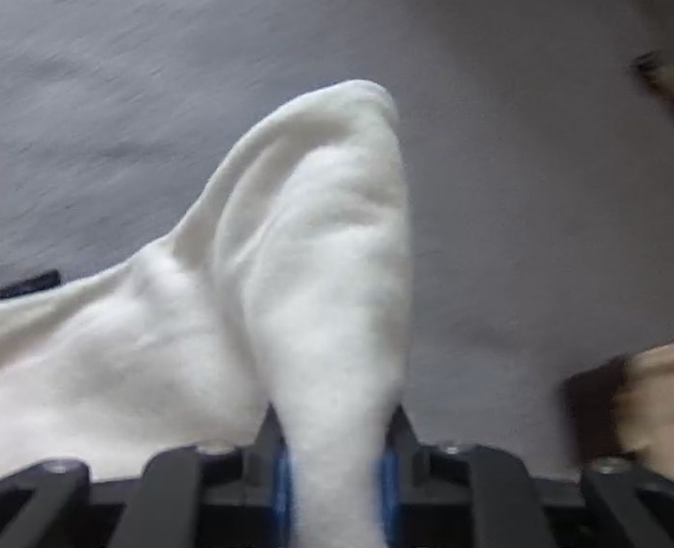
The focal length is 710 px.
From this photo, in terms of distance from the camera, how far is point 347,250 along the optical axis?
147 mm

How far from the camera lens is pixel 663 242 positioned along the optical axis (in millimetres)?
479

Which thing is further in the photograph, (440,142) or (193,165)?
(440,142)

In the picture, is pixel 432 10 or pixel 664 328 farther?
pixel 432 10

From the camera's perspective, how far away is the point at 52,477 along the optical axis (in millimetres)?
91

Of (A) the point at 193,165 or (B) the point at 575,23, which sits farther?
(B) the point at 575,23

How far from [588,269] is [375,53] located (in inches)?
7.57

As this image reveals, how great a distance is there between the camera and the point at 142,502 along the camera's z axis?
0.286 feet

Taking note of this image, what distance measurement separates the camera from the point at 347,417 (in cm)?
12.9

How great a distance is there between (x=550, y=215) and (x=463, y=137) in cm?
7.4

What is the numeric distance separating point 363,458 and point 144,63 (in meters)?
0.291

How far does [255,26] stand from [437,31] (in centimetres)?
15.0

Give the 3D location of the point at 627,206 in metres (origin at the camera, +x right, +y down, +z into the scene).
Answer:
(0.208, -0.047, 0.481)

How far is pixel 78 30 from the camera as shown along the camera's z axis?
34.8 centimetres

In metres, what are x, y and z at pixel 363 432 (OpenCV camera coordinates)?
(0.005, 0.029, 0.128)

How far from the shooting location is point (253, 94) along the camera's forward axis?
1.241ft

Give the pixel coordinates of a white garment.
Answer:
(34, 385)

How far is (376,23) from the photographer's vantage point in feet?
1.519
